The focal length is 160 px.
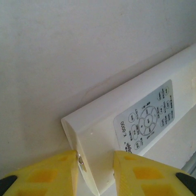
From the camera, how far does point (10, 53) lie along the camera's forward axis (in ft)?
0.225

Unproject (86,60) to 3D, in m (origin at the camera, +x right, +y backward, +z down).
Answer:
(-0.007, -0.093, -0.022)

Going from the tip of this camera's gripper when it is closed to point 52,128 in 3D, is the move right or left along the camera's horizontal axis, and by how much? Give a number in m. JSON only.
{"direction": "left", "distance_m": 0.024}

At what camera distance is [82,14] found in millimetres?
86

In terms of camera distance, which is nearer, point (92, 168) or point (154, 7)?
point (92, 168)

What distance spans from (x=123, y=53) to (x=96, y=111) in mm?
46

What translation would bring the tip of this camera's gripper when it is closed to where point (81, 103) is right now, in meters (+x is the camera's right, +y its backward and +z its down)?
(-0.009, -0.002, -0.031)

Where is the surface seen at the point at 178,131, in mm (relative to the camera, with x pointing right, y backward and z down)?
(88, -178, 37)

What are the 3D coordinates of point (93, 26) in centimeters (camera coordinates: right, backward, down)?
(-0.3, -9.1, -4.1)

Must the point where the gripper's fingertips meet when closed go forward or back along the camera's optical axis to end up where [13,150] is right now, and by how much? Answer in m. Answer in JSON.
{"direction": "back", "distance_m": 0.018}

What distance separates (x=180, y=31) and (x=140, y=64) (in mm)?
63

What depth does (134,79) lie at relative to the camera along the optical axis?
4.38 inches

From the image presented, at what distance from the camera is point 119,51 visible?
10.7 cm

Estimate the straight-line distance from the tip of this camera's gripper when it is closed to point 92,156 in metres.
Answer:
0.009

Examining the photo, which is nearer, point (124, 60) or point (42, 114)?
point (42, 114)

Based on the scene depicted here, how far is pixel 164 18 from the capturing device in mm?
131

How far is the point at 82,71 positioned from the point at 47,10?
0.035m

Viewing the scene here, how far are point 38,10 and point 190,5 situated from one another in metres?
0.147

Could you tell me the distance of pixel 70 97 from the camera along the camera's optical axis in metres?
0.090

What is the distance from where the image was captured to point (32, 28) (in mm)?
72

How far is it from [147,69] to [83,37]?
0.062 m

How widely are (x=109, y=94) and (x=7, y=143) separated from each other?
0.200 feet

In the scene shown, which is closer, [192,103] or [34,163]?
[34,163]

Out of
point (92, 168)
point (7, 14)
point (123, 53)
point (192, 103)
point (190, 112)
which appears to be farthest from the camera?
point (190, 112)

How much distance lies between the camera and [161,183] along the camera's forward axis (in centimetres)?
5.8

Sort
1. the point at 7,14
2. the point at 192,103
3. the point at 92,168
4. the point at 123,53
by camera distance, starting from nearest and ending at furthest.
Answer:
the point at 7,14 < the point at 92,168 < the point at 123,53 < the point at 192,103

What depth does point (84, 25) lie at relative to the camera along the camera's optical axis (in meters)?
0.088
